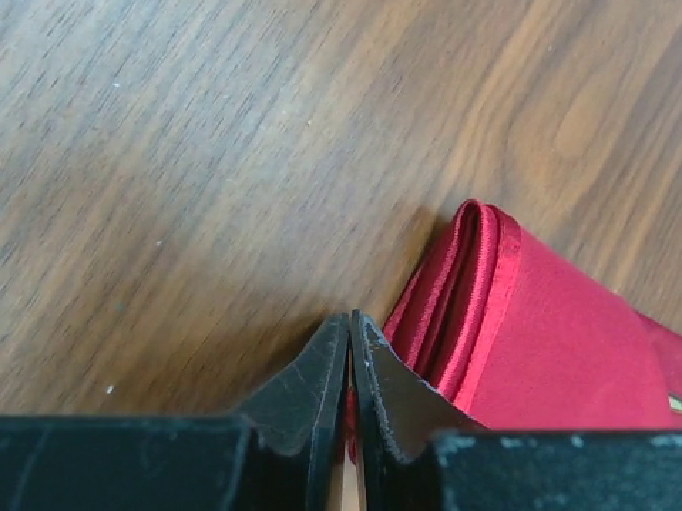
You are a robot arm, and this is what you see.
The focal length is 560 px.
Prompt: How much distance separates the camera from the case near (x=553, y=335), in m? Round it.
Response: 0.17 meters

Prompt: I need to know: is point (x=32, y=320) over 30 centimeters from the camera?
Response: no

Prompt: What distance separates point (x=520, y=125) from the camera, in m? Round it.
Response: 0.18 meters

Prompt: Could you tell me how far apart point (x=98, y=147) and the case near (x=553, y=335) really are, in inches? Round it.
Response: 5 inches

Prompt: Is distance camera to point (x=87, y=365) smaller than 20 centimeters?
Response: yes

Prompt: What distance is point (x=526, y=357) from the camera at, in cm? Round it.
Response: 16 centimeters

